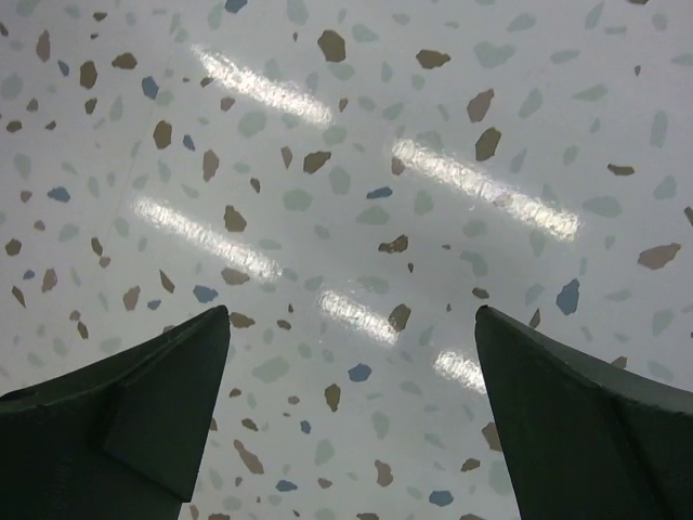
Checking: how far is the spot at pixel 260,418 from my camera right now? Close to 30.2 centimeters.
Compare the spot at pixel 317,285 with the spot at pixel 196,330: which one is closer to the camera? I'd say the spot at pixel 196,330.
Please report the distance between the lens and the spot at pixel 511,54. 24.3 centimeters.
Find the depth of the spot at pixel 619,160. It's about 23.9 centimeters away.
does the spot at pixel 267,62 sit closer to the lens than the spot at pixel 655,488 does no
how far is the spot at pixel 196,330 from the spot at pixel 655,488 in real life About 10.8 centimeters, straight-line.
